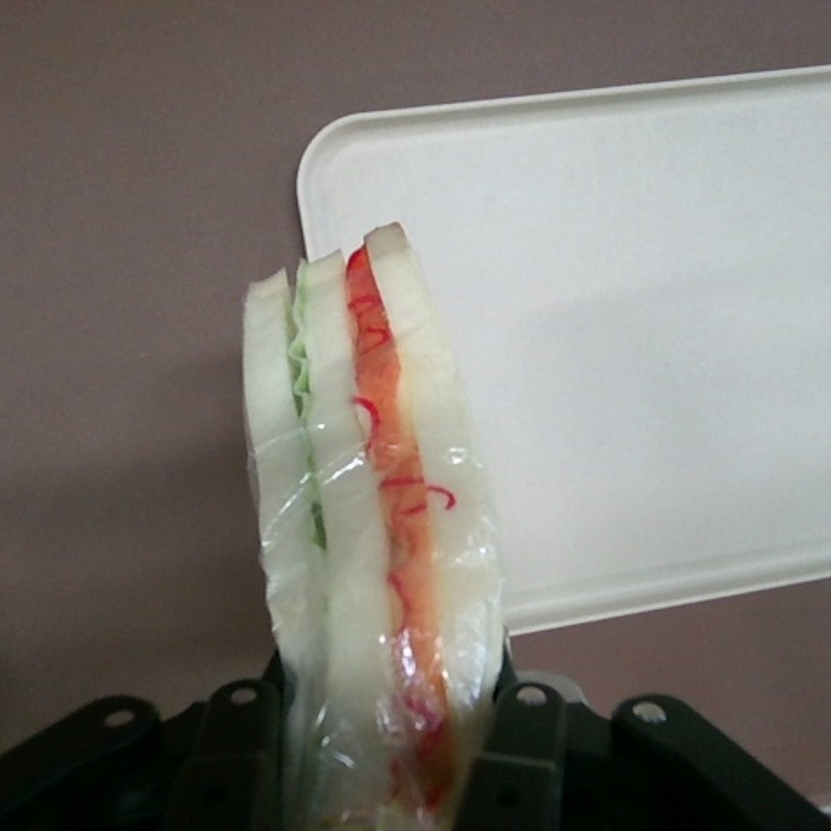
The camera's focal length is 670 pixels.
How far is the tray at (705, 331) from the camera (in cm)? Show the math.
True size ≈ 27.1 cm
Edge pixels: (644, 86), (698, 599)
Apparent size = √((698 - 644)² + (599 - 86)²) = 516 px
Distance = focal length × true size / apparent size = 670 × 27.1 / 516 = 35.2 cm
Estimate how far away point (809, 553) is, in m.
0.38
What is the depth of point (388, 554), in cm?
12.9
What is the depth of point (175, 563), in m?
0.34
